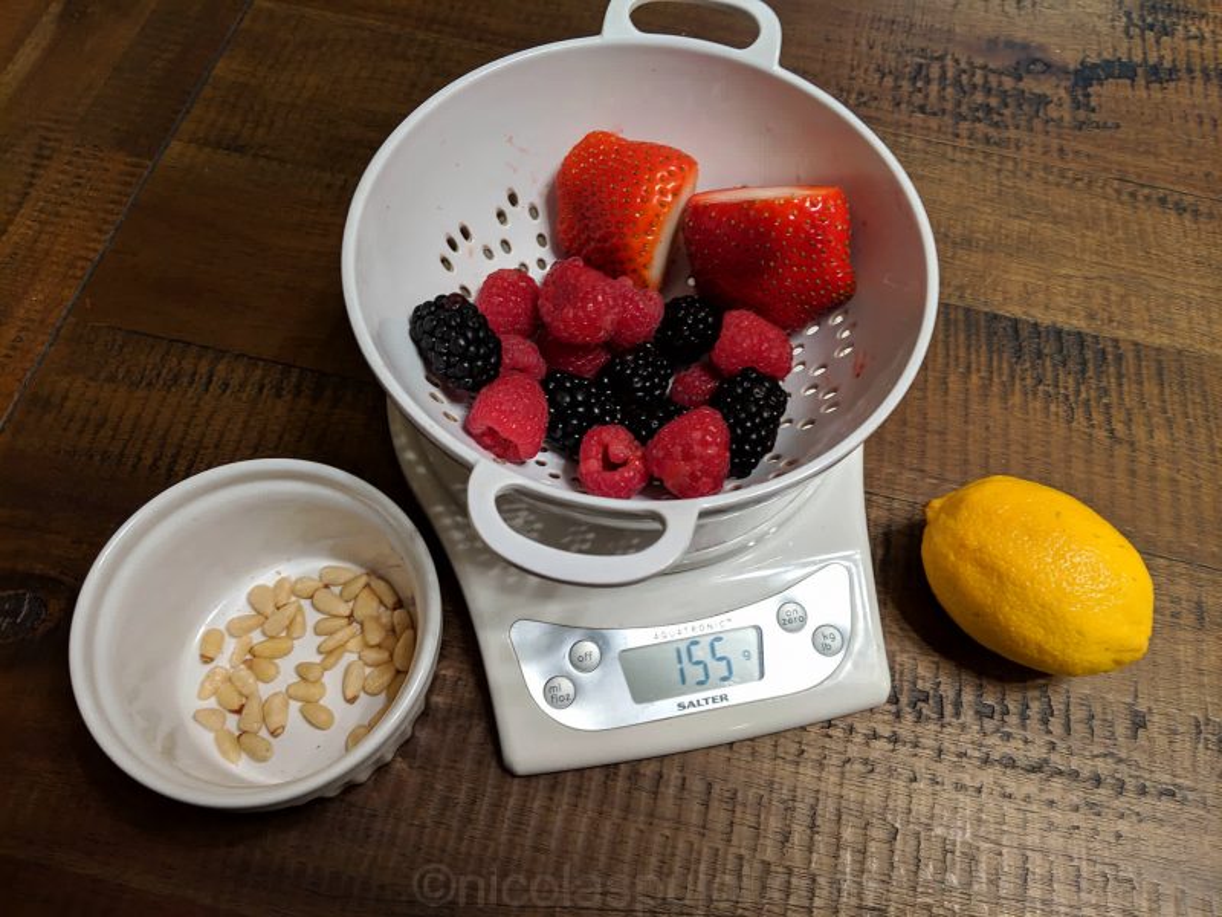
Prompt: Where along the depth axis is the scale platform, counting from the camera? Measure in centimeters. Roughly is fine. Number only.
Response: 42

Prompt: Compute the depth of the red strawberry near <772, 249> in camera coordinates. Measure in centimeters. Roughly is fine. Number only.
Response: 42

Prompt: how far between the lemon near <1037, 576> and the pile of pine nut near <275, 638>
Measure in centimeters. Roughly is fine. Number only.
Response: 24

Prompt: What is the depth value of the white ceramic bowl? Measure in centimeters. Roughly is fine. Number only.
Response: 44

